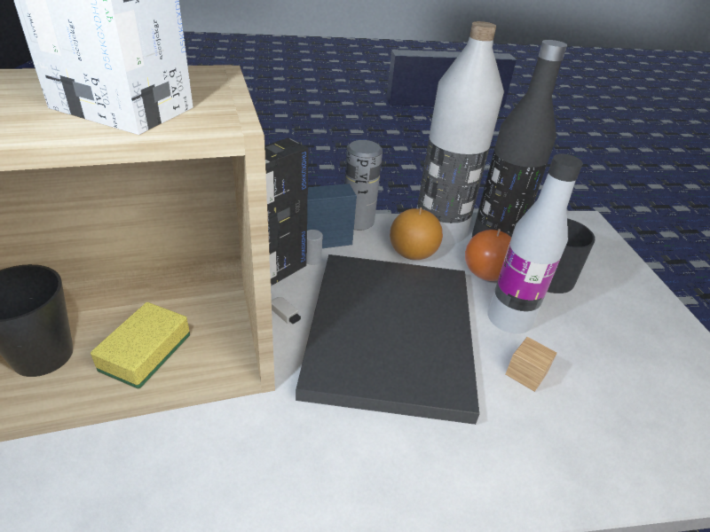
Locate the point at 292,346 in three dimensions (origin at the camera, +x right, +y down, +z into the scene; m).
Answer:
(-0.075, 0.097, 0.609)

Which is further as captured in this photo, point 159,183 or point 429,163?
point 429,163

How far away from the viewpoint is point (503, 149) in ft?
2.29

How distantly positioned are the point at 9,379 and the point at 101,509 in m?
0.19

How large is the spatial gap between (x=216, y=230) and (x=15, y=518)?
32.9 centimetres

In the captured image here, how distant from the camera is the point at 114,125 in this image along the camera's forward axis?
0.36 metres

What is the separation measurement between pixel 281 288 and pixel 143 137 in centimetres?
35.8

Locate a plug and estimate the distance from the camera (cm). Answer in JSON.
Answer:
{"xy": [285, 310], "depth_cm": 63.7}

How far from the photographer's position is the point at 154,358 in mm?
537

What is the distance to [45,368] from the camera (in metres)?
0.53

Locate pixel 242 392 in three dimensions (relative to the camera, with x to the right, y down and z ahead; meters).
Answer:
(-0.120, 0.136, 0.544)

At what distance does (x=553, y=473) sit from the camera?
19.82 inches

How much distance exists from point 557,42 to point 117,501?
701mm

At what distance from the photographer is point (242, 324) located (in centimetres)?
61.1

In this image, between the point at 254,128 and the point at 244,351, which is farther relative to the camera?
the point at 244,351

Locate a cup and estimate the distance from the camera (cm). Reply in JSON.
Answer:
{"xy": [37, 330], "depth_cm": 49.1}

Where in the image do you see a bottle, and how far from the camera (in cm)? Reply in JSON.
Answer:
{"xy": [461, 134], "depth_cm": 68.3}

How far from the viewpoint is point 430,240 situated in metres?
0.72

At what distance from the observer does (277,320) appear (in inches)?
25.24

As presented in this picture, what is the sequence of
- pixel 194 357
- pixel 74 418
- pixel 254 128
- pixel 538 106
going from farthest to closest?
pixel 538 106, pixel 194 357, pixel 74 418, pixel 254 128
